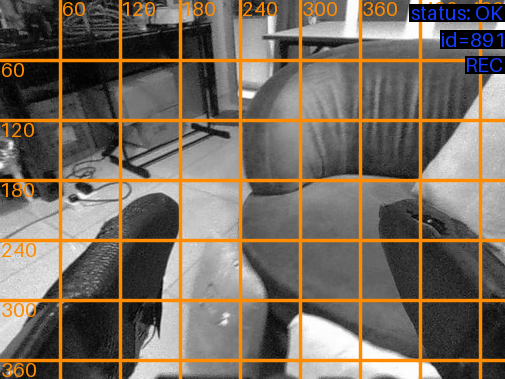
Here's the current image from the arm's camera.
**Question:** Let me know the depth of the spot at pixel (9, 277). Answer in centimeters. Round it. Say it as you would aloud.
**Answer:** one hundred nineteen centimetres

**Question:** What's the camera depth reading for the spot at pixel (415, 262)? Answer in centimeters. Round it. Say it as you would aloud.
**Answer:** eight centimetres

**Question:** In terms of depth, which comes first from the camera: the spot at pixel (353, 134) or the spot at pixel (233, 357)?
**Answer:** the spot at pixel (233, 357)

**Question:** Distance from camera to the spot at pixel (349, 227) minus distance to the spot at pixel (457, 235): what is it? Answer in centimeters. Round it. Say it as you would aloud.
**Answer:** sixty-six centimetres

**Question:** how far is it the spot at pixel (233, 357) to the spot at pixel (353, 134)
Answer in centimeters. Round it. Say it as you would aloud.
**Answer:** sixty-seven centimetres

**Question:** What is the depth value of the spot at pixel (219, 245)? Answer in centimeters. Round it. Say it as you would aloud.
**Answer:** seventy-seven centimetres

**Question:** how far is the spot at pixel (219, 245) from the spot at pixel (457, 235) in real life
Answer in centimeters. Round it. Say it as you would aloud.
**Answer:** seventy-three centimetres

